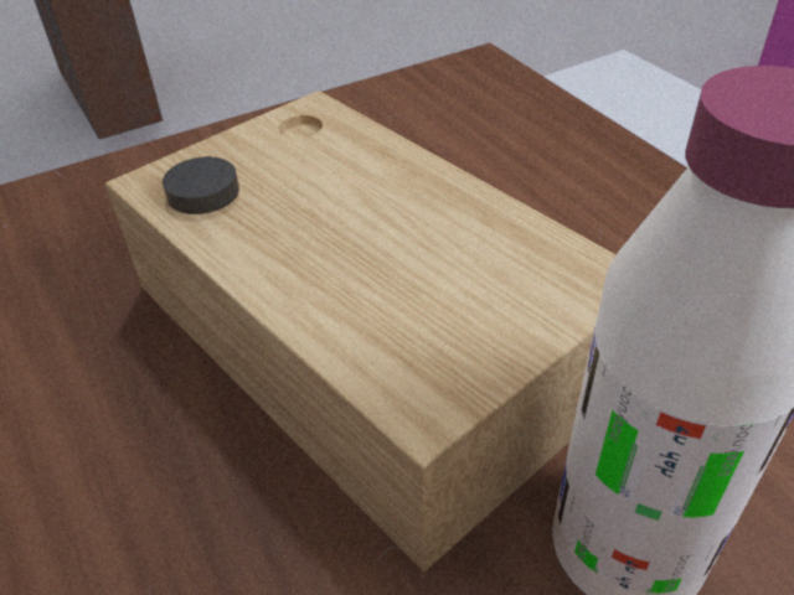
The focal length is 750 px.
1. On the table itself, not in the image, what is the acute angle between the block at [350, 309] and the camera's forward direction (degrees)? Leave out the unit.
40
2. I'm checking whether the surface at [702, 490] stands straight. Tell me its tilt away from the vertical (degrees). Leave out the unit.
0
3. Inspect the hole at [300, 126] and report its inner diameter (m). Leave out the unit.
0.02
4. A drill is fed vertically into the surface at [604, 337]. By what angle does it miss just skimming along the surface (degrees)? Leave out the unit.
0
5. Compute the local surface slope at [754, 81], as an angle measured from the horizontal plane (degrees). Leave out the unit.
0
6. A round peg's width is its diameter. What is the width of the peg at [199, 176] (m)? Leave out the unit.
0.03
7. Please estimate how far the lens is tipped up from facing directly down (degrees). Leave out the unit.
47
